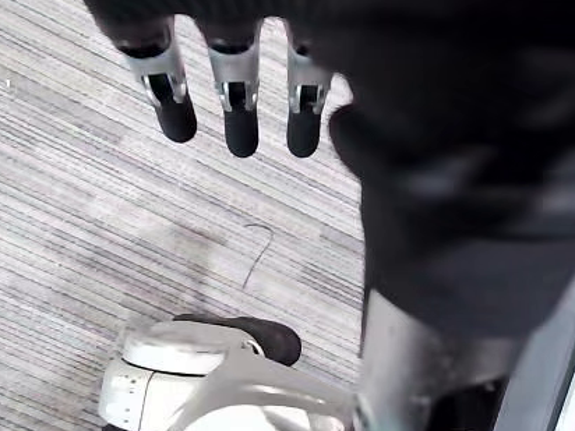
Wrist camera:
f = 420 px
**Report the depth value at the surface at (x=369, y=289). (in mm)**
74 mm

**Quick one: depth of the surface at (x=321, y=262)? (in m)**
0.608 m

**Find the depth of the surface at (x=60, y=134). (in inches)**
23.1 in

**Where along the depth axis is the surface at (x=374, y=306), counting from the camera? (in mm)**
74 mm

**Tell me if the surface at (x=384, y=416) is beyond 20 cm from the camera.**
no

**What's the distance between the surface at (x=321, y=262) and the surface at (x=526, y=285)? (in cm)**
54.9 cm

